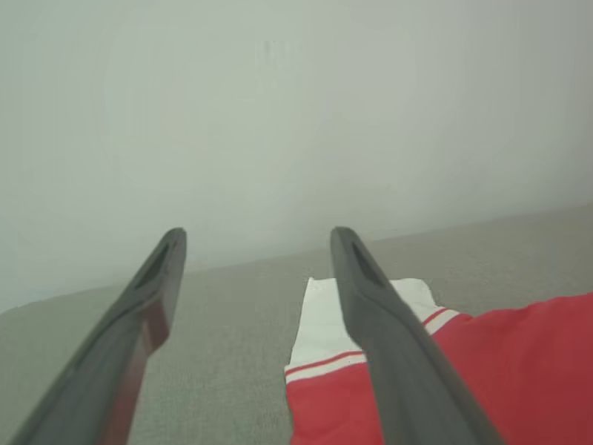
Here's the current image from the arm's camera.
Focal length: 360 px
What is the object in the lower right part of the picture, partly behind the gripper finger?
It appears to be a piece of red and white fabric, possibly a garment.
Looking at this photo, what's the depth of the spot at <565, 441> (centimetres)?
23.1
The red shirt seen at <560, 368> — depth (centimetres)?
28.0
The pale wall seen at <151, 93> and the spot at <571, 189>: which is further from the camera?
spot at <571, 189>
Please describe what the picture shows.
The picture shows two dark, blurred gripper fingers in front of a grey surface on which a red and white piece of fabric lies, with a plain pale wall behind it.
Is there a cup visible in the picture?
No, there is no cup visible in the picture.
